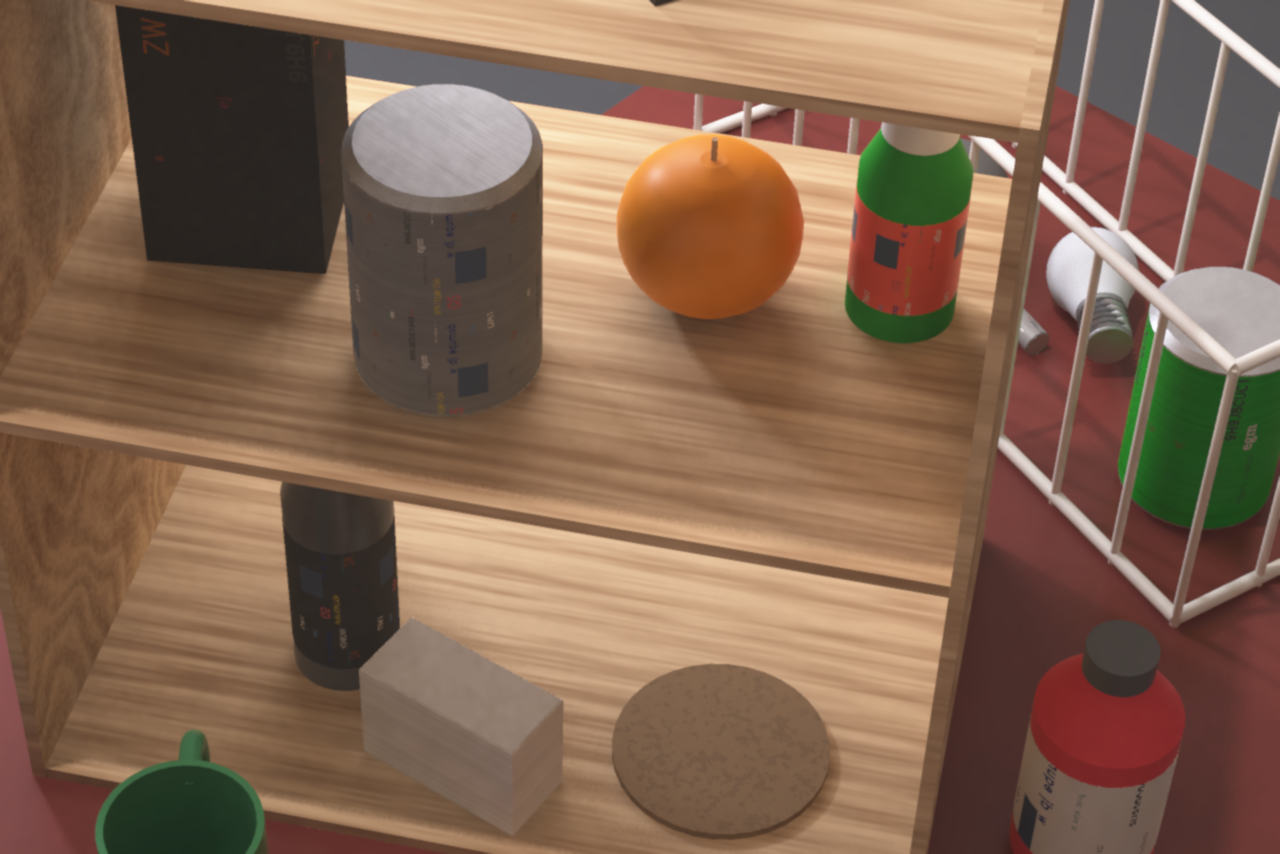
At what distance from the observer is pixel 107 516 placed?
1271 millimetres

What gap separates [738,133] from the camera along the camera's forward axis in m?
1.581

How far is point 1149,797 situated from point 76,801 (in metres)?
0.458

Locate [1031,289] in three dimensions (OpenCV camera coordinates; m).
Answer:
(0.205, -0.072, 1.494)

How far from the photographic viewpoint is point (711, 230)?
109.6 cm

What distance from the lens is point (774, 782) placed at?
1.243 m

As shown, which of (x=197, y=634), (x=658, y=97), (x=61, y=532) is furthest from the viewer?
(x=658, y=97)

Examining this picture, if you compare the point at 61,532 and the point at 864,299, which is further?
the point at 61,532

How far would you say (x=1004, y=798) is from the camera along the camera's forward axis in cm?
125.3

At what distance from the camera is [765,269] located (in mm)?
1108

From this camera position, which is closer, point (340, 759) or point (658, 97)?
point (340, 759)

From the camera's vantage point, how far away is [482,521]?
1356mm

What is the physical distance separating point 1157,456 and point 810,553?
1.140 ft

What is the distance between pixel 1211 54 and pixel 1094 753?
65.73 inches

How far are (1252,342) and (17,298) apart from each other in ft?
1.828

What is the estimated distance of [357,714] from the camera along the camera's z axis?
1270 mm

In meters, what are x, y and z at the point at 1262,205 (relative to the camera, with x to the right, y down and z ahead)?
(0.306, -0.109, 1.405)
